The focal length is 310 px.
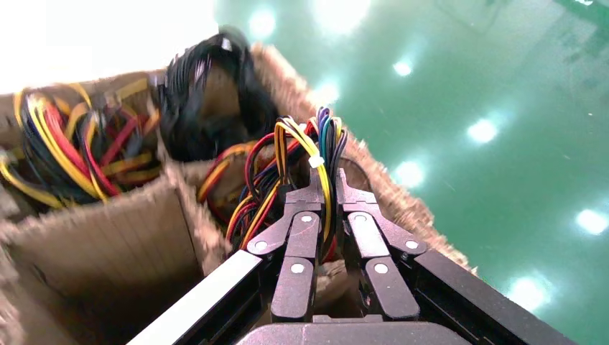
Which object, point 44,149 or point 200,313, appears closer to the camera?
point 200,313

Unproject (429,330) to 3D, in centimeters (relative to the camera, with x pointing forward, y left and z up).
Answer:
(6.6, -2.6, -3.3)

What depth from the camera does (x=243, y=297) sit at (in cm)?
8.9

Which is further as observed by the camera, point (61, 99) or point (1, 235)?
point (61, 99)

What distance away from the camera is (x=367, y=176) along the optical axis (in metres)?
0.206

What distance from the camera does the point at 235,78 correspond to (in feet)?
0.811

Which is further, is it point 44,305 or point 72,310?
point 72,310

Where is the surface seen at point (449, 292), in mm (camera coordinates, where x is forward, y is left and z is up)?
(86, -39, -32)

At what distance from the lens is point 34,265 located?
0.584 feet

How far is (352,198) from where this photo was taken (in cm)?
13.0

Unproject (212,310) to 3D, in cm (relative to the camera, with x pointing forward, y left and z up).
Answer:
(7.8, 2.4, -3.3)

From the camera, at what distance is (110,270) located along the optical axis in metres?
0.218

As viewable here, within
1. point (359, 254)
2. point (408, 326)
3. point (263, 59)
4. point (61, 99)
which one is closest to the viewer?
point (408, 326)

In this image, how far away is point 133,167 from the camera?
20.9 cm

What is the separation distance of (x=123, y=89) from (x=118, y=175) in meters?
0.061

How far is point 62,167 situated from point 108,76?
0.075m

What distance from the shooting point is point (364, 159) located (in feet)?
0.712

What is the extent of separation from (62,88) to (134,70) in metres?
0.045

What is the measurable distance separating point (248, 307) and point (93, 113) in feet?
0.579

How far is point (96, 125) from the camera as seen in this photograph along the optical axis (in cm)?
19.6

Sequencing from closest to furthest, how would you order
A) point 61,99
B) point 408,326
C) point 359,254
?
1. point 408,326
2. point 359,254
3. point 61,99

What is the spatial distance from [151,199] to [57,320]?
0.094 m

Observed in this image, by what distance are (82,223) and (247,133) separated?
0.430ft
